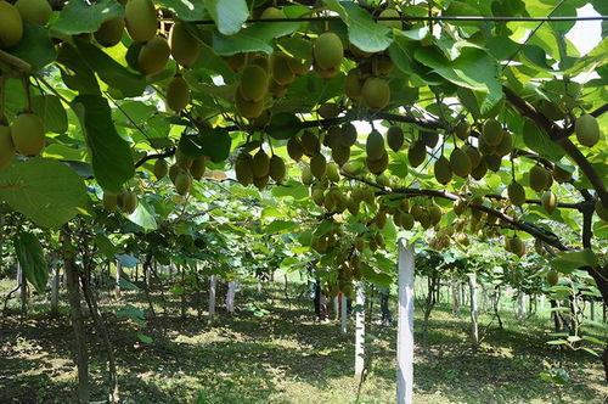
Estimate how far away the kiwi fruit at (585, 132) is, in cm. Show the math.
Edge pixels: (587, 113), (587, 146)
True size ~ 5.5 cm
Apparent size = 146 - 113 = 33 px
Focal length ~ 530 px
Depth = focal length * true size / apparent size = 530 * 5.5 / 33 = 88.3 cm
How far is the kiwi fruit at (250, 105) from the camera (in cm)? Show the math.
Edge pixels: (235, 97), (264, 109)
True size ~ 4.0 cm
Apparent size = sqrt((264 - 235)**2 + (109 - 97)**2) = 31 px
Depth = focal length * true size / apparent size = 530 * 4.0 / 31 = 68.4 cm
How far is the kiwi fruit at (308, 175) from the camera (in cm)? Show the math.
Edge pixels: (306, 165), (308, 185)
True size ~ 6.0 cm
Apparent size = sqrt((308 - 306)**2 + (185 - 165)**2) = 20 px
Depth = focal length * true size / apparent size = 530 * 6.0 / 20 = 159.0 cm
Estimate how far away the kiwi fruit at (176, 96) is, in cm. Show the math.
Edge pixels: (178, 74), (178, 112)
True size ~ 5.2 cm
Apparent size = 112 - 74 = 38 px
Depth = focal length * true size / apparent size = 530 * 5.2 / 38 = 72.5 cm
